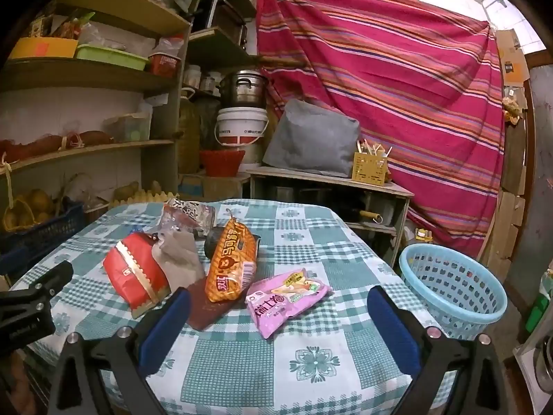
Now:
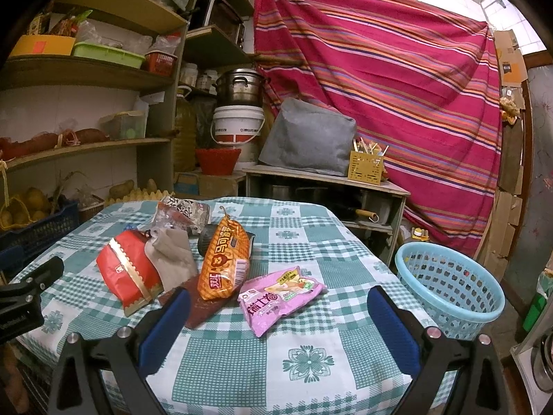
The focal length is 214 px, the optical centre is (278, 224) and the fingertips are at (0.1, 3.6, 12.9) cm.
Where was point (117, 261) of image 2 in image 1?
[124, 264]
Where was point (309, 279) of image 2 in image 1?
[315, 281]
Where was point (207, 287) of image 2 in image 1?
[214, 289]
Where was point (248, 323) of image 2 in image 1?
[255, 324]
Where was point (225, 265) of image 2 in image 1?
[232, 267]
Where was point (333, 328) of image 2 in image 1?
[338, 329]
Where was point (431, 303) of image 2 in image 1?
[434, 304]
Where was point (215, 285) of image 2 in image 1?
[223, 287]
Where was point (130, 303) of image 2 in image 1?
[137, 305]
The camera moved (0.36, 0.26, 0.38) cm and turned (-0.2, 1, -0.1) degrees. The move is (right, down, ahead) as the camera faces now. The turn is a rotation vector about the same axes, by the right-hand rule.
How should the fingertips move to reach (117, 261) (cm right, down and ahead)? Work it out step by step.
Same point in image 1: (124, 264)
Lens distortion: too large to triangulate
Depth ≈ 21.1 cm
Right of the camera ≈ -20.3 cm
Down from the camera ≈ 4.7 cm
From the fingertips = (right, down, depth) - fingertips = (-20.3, 4.7, 21.1) - (0.1, 3.6, 12.9) = (-20.4, 1.1, 8.2) cm
Between the fingers? no
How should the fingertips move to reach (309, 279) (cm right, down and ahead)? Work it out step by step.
Same point in image 1: (315, 281)
Lens distortion: small
Without the rotation = (315, 281) rotated by (0.2, -1, 0.1) degrees = (311, 280)
Shift in x = 311 - 309 = 2 px, too small to triangulate
Depth ≈ 28.5 cm
Right of the camera ≈ 4.3 cm
Down from the camera ≈ 7.5 cm
From the fingertips = (right, down, depth) - fingertips = (4.3, 7.5, 28.5) - (0.1, 3.6, 12.9) = (4.2, 3.9, 15.6) cm
Between the fingers? no
